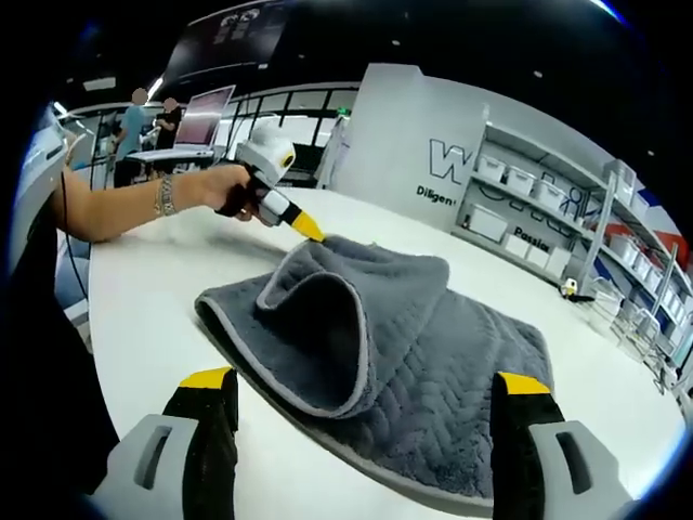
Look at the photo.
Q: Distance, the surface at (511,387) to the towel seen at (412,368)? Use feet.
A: 0.4 ft.
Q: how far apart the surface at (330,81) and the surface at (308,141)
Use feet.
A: 4.1 ft.
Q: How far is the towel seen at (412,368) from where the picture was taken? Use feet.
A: 0.6 ft.
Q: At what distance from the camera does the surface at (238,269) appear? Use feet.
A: 0.9 ft.
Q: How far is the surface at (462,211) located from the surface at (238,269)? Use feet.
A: 8.6 ft.
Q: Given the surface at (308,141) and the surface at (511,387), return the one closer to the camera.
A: The surface at (511,387).
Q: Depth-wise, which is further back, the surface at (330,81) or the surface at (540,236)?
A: The surface at (330,81).
